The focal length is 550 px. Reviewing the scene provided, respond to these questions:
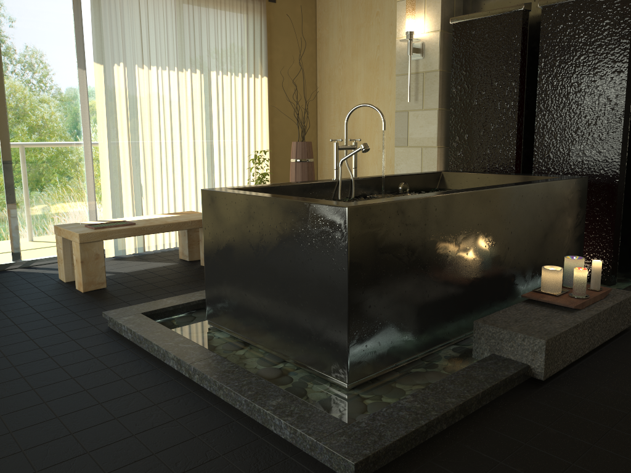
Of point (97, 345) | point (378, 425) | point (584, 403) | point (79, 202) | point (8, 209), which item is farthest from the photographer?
point (79, 202)

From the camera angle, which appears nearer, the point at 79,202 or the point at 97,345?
the point at 97,345

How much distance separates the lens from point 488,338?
236 centimetres

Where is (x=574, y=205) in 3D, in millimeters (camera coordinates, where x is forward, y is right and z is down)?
(3334, 1581, -139)

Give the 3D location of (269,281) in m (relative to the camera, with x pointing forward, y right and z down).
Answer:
(2.45, -0.21, 0.24)

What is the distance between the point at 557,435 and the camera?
1852 mm

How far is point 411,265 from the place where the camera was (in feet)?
7.61

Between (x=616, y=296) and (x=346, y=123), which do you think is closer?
(x=616, y=296)

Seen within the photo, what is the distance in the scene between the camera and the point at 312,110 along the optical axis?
6.03 meters

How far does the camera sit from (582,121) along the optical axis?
145 inches

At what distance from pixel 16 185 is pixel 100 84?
105 cm

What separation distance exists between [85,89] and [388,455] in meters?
4.03

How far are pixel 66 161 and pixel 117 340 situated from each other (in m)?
2.35

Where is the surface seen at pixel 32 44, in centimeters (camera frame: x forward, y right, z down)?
(427, -221, -143)

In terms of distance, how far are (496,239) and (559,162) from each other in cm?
142

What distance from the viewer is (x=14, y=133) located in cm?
426

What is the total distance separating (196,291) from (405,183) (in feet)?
5.22

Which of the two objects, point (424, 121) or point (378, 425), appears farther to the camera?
point (424, 121)

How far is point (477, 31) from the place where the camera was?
4178mm

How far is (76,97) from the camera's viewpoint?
4526 millimetres

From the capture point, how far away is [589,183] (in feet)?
12.1

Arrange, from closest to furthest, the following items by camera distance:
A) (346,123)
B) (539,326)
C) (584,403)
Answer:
(584,403), (539,326), (346,123)

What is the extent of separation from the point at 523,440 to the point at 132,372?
159 cm
